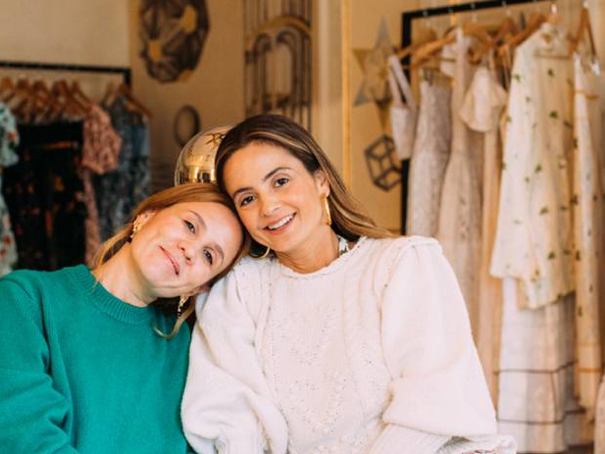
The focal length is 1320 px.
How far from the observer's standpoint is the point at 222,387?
2.41 m

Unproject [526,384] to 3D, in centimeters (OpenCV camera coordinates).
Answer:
(72, 51, 427)

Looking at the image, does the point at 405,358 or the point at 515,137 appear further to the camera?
the point at 515,137

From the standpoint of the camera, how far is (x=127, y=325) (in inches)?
94.0

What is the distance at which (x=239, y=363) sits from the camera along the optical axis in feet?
8.00

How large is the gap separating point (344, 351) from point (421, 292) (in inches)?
7.0

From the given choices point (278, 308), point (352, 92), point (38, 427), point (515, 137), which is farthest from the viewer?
point (352, 92)

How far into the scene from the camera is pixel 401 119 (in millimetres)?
4692

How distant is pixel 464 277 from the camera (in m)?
4.51

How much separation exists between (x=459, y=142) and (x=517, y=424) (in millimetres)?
957

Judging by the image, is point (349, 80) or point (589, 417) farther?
point (349, 80)

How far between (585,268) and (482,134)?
0.64 meters

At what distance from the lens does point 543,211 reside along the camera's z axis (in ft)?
13.8

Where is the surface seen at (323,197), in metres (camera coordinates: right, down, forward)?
(0.04, -0.06, 2.51)

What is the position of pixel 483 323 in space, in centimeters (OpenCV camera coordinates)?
(60, 32, 440)

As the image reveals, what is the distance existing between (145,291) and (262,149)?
0.34m

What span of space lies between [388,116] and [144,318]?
2812 millimetres

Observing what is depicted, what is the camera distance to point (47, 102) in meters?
5.90

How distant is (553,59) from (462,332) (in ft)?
6.95

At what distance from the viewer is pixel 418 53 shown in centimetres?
461

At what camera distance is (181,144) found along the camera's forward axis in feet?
20.4

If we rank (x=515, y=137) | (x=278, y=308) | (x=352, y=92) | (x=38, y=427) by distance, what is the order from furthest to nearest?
(x=352, y=92) → (x=515, y=137) → (x=278, y=308) → (x=38, y=427)

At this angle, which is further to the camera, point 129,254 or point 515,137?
point 515,137
